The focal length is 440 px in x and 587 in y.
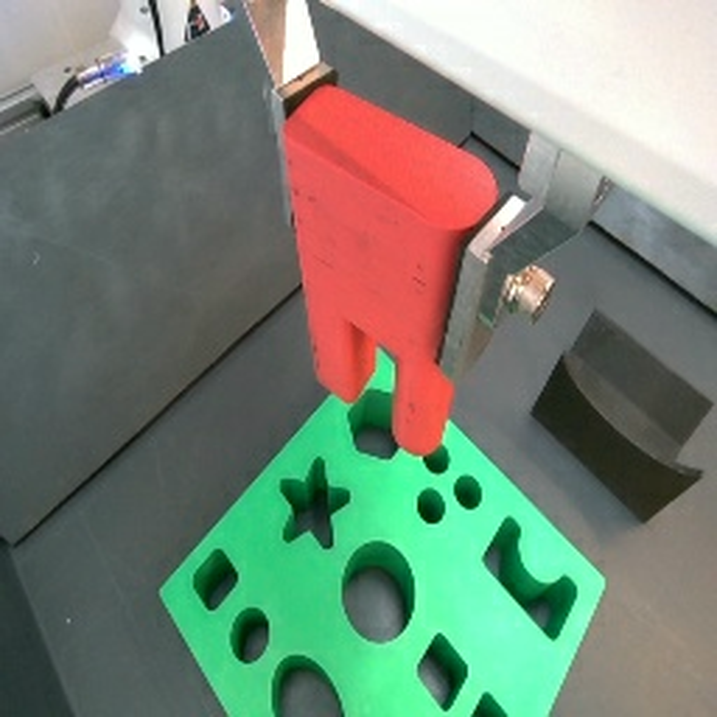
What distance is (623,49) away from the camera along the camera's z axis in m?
0.063

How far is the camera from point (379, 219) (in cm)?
12.6

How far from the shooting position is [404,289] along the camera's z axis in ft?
0.446

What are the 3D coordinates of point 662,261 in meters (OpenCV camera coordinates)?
(0.379, -0.091, 0.527)

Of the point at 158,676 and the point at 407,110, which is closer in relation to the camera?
the point at 158,676

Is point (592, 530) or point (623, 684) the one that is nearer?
point (623, 684)

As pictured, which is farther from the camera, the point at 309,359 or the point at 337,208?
the point at 309,359

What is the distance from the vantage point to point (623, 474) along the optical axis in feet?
1.257

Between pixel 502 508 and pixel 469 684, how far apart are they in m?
0.101

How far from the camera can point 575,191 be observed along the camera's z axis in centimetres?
9.1

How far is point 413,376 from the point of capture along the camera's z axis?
0.162m

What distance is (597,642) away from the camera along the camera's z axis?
1.143 feet

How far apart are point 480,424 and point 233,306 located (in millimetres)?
267

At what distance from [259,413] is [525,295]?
347 millimetres

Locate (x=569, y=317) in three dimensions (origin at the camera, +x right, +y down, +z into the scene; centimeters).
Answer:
(24.9, -3.7, 49.5)

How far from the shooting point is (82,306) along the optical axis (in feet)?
1.256

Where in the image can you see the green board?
(351, 603)
